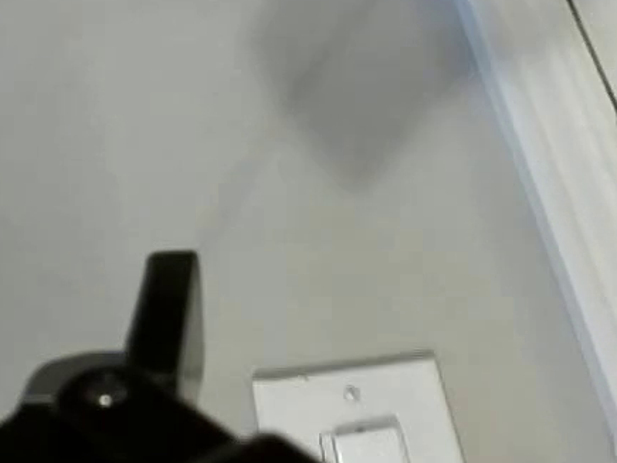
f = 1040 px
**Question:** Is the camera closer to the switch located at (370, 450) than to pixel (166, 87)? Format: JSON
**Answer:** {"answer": true}

